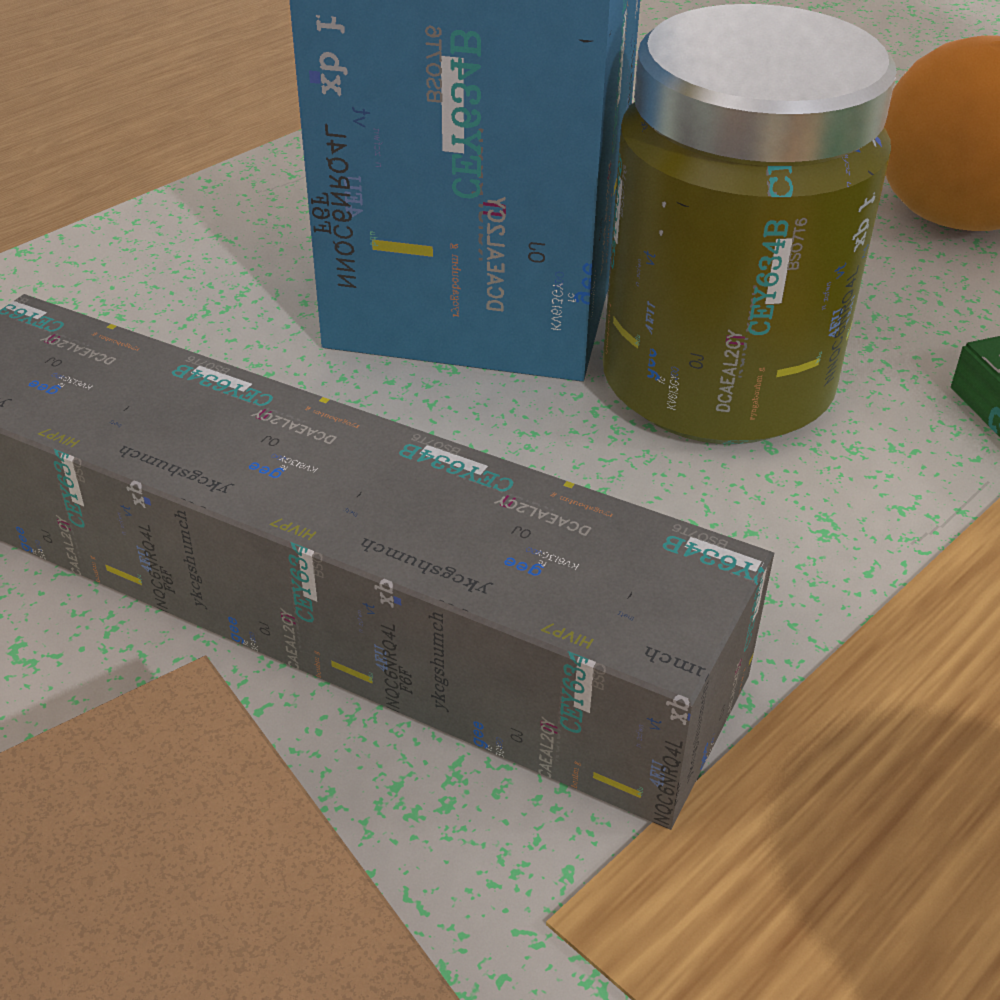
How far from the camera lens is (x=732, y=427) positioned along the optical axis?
1.082 feet

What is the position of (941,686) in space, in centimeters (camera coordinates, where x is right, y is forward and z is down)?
(9.3, 27.9, 3.9)

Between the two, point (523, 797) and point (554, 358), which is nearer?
point (523, 797)

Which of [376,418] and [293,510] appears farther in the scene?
[376,418]

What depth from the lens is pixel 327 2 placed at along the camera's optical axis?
304 millimetres

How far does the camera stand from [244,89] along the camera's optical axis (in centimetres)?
231.7

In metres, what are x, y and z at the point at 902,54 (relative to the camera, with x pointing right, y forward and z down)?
(0.162, 0.530, -0.179)

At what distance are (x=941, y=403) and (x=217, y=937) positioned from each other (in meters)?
0.245

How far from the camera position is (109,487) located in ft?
0.893

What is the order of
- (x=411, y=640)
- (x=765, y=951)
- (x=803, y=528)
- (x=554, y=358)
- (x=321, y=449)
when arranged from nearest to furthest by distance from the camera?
(x=765, y=951) < (x=411, y=640) < (x=321, y=449) < (x=803, y=528) < (x=554, y=358)

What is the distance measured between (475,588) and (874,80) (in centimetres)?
14.3

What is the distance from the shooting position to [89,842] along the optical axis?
20.6 cm

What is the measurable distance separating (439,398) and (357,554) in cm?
10.9

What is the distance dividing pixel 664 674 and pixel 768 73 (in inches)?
5.50

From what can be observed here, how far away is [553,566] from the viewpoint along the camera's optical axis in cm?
25.0

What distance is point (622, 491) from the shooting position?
32.7 cm

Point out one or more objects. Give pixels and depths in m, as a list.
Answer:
- box (380, 556): 0.252 m

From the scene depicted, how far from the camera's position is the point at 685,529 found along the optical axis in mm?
259
